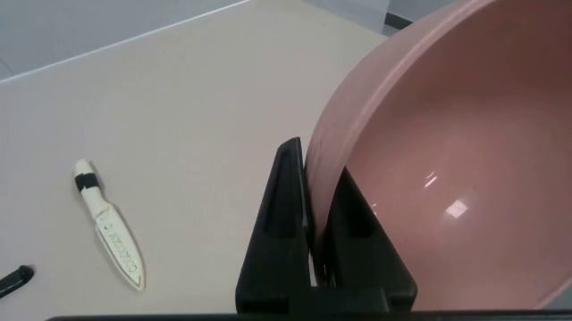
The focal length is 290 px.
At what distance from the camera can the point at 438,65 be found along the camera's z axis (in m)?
0.115

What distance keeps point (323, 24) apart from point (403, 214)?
0.659 meters

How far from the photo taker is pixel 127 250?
0.301m

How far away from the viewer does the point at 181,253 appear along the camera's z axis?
0.306 m

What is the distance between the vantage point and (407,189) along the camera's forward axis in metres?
0.149

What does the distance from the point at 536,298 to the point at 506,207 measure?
4.2cm

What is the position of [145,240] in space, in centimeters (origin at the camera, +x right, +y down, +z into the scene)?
(-15.0, 8.3, 31.5)

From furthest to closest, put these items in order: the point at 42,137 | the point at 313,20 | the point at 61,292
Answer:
the point at 313,20, the point at 42,137, the point at 61,292

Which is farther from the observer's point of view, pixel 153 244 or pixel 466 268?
pixel 153 244

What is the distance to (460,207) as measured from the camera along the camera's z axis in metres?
0.152

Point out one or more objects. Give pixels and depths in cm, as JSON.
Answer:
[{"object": "bowl", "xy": [448, 160], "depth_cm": 14.9}]

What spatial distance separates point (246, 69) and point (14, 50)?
396 mm

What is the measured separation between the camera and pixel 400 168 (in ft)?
0.478

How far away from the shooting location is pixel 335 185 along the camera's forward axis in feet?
0.265

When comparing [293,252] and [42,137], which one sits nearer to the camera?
[293,252]

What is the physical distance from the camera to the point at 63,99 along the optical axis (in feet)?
1.584

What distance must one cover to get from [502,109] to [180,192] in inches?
12.88

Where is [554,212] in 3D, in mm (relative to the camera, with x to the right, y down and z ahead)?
(129, 24, 137)
